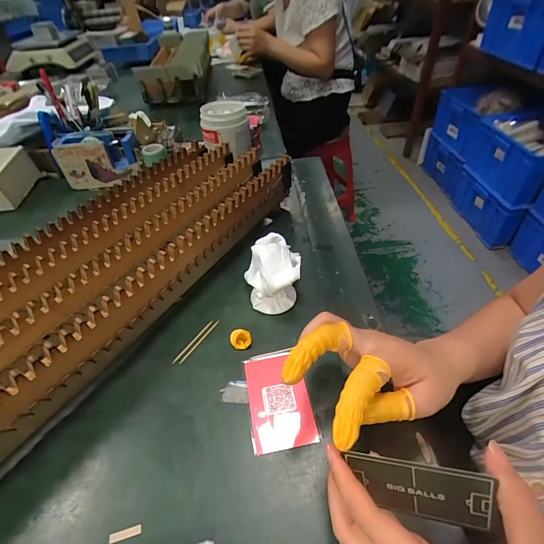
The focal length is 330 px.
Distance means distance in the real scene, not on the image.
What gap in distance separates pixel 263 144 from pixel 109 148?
0.350 meters

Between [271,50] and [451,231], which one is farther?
[451,231]

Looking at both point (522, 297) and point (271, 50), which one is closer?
point (522, 297)

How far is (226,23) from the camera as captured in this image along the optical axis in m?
1.466

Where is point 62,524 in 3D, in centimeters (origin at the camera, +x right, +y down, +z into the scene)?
(-15.6, 18.8, 24.4)

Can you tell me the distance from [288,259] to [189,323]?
0.441ft

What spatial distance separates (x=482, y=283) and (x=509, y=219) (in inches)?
12.14

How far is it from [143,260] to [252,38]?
992mm

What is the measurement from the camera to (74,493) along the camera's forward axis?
0.258 m

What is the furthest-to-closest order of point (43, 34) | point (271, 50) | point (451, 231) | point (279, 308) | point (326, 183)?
1. point (451, 231)
2. point (43, 34)
3. point (271, 50)
4. point (326, 183)
5. point (279, 308)

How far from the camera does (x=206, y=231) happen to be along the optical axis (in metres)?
0.386

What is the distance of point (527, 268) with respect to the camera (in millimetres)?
1371

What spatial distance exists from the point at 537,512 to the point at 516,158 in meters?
1.564

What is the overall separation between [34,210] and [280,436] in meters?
0.556

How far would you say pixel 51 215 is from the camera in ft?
1.803

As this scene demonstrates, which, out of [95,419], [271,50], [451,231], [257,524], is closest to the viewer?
[257,524]

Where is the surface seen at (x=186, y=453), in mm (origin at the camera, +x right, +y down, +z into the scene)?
(-72, 153, 275)

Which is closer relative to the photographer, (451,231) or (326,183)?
(326,183)

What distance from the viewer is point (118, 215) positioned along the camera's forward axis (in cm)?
40.5

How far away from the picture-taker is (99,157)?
559 millimetres

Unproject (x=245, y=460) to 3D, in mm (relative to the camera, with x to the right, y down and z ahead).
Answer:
(-22, 154, 268)

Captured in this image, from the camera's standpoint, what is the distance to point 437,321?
128.3 centimetres

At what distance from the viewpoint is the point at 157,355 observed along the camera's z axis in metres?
0.345
